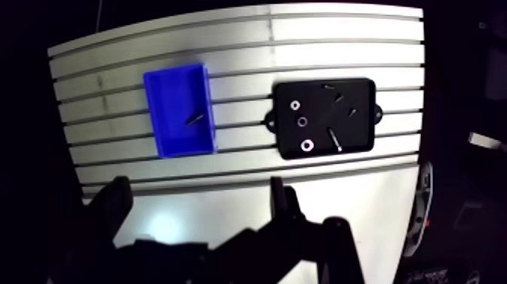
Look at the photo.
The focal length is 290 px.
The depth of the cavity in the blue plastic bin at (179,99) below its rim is 7 centimetres.
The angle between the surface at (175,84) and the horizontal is 2°.
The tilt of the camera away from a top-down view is 18°.
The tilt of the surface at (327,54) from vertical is 90°.
